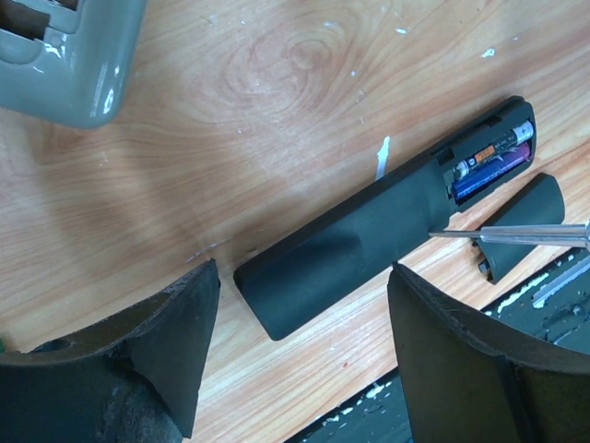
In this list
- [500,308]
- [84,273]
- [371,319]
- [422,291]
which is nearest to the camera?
[422,291]

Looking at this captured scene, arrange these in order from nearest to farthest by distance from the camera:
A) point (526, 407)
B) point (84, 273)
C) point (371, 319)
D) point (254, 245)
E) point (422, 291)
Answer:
point (526, 407) → point (422, 291) → point (84, 273) → point (254, 245) → point (371, 319)

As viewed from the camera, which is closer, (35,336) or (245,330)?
(35,336)

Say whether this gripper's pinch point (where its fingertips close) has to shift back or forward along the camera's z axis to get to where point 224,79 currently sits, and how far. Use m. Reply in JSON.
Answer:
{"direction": "back", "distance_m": 0.018}

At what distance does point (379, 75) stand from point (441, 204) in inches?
2.35

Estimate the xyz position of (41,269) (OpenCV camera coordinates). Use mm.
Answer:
(-82, 16, 130)

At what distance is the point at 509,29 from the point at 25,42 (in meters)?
0.175

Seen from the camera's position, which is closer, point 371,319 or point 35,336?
point 35,336

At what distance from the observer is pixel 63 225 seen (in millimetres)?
128

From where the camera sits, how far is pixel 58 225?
128mm

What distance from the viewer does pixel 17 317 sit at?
132mm

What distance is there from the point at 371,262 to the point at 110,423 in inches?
4.68

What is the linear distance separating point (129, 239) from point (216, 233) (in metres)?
0.030

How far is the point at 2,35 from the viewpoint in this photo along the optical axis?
9.0 cm

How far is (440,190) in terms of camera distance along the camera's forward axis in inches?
6.52

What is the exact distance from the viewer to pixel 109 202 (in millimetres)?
131

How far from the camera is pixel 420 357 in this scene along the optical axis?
10.7cm

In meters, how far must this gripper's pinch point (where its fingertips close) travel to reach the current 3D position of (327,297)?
0.022

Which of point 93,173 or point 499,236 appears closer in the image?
point 93,173

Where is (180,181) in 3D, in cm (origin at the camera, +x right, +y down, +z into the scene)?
(-3.9, -1.4, 13.7)

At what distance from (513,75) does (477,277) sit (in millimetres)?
105

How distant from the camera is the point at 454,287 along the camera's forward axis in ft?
0.694

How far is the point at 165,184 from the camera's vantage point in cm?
13.6

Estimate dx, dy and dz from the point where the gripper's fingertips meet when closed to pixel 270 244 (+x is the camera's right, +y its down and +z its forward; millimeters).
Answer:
(-13, -10, 10)

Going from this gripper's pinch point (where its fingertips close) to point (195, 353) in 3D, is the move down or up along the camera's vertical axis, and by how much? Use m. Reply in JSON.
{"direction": "down", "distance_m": 0.019}

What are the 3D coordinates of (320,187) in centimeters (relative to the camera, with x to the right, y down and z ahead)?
(1.0, -1.3, 15.9)

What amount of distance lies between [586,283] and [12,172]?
1.062 feet
